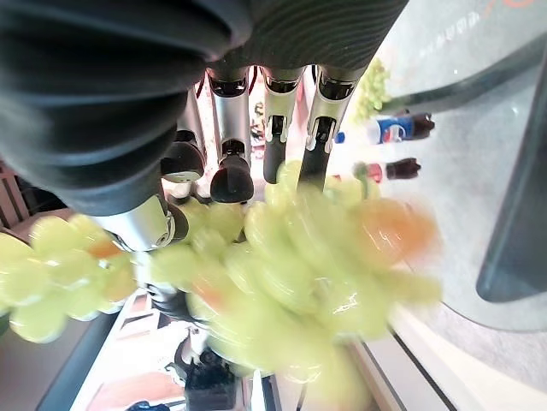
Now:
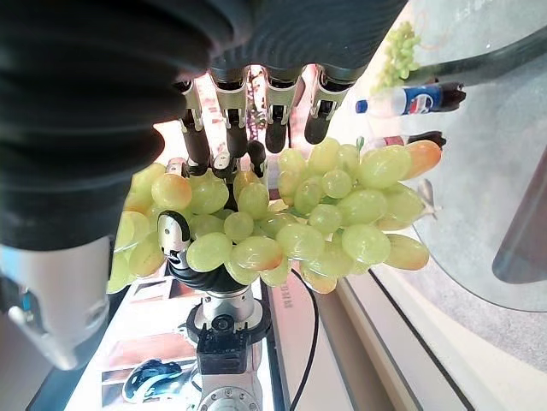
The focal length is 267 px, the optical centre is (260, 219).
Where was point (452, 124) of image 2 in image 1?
[425, 150]
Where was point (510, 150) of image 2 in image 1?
[482, 171]
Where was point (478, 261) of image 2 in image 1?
[463, 280]
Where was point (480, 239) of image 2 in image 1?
[463, 258]
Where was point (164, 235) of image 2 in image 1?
moved
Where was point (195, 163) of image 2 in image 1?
moved
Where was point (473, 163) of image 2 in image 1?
[449, 185]
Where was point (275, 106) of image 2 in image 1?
moved
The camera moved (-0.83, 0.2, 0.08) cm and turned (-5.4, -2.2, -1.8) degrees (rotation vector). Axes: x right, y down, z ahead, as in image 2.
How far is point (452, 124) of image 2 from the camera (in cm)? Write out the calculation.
In image 1: (425, 150)
Lens distortion: small
With the camera's turn undone = (425, 150) rotated by (5.4, 2.2, 1.8) degrees = (447, 126)
Shift in x = 447 - 452 = -5 px, too small to triangulate
Estimated depth ≈ 65.2 cm
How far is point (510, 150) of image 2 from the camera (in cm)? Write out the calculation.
In image 1: (482, 171)
Lens distortion: small
With the camera's turn undone = (482, 171) rotated by (5.4, 2.2, 1.8) degrees = (507, 150)
Shift in x = 507 - 510 = -3 px, too small to triangulate
Estimated depth ≈ 52.5 cm
